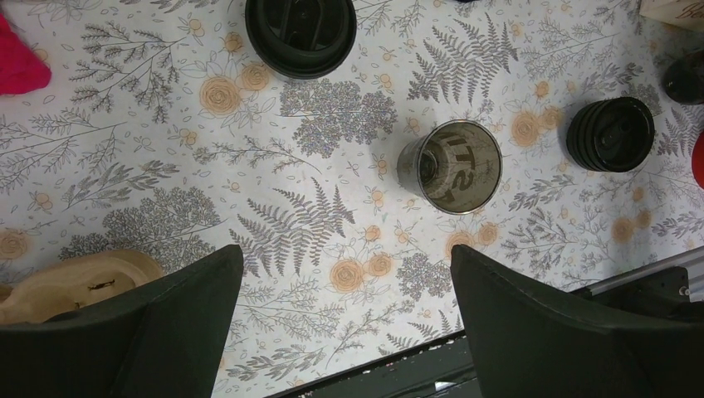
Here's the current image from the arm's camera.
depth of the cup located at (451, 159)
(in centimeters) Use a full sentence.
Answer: Along the camera's viewing axis, the cup located at (451, 159) is 41.4 centimetres out.
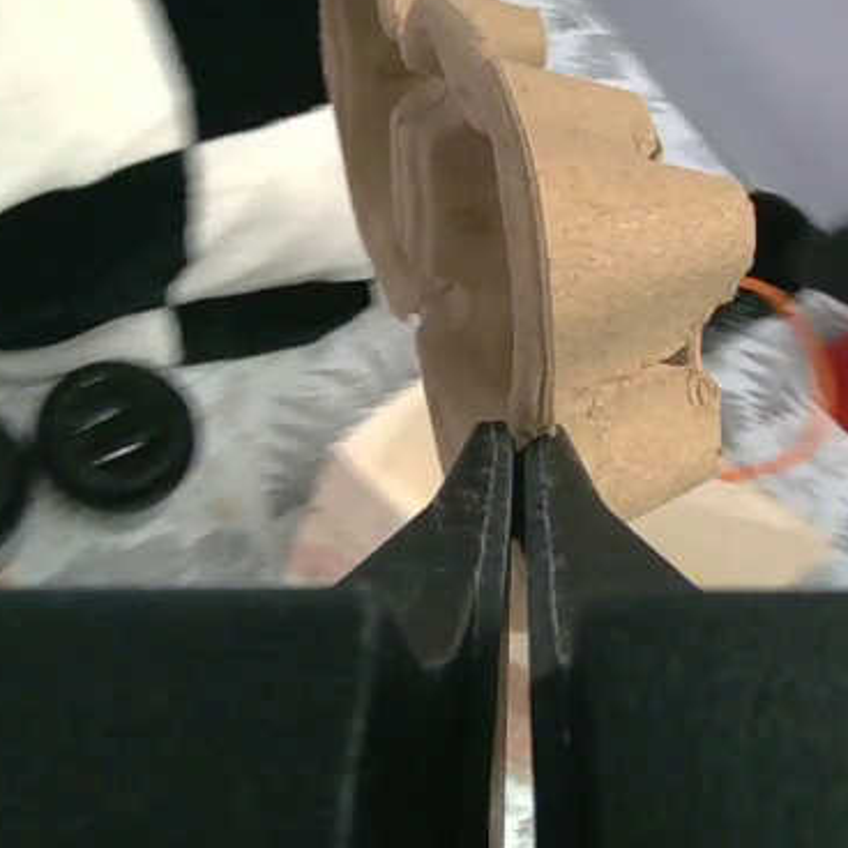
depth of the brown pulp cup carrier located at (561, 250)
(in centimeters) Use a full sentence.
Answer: Along the camera's viewing axis, the brown pulp cup carrier located at (561, 250) is 13.5 centimetres out.
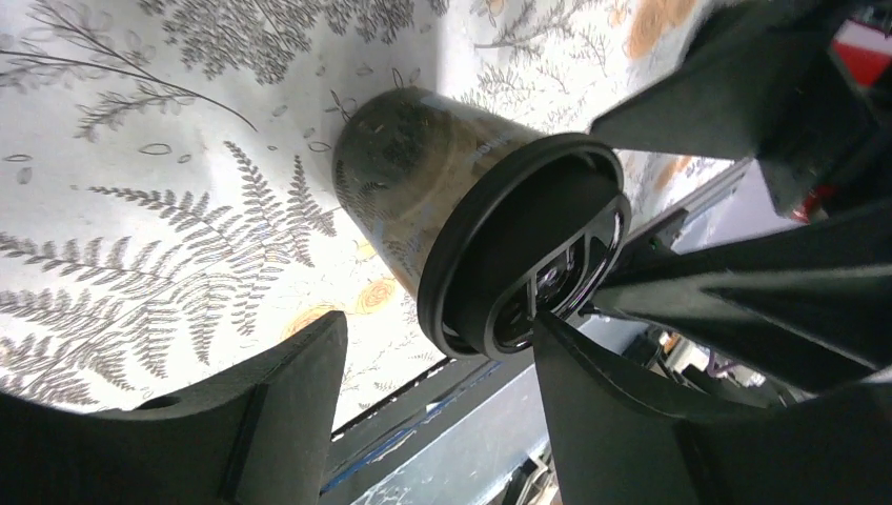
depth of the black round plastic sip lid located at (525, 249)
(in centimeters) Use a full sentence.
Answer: Along the camera's viewing axis, the black round plastic sip lid located at (525, 249) is 12.8 centimetres out.
